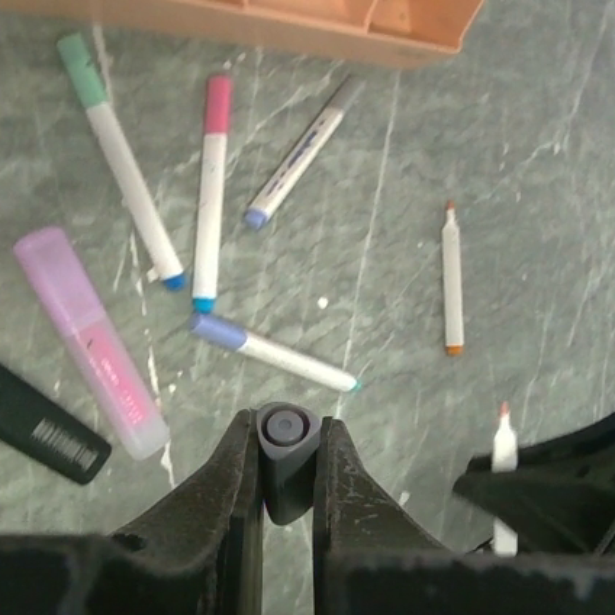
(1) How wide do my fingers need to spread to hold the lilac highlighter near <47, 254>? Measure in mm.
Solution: It's about 22 mm across.
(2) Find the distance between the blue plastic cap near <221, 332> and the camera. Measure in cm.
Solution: It's 33 cm away.
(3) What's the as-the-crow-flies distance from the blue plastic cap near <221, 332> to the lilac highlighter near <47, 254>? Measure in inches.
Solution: ~4 in
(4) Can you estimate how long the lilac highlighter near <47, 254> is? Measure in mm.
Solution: Around 117 mm, longest side.
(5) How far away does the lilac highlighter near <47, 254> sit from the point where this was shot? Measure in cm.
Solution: The lilac highlighter near <47, 254> sits about 27 cm away.
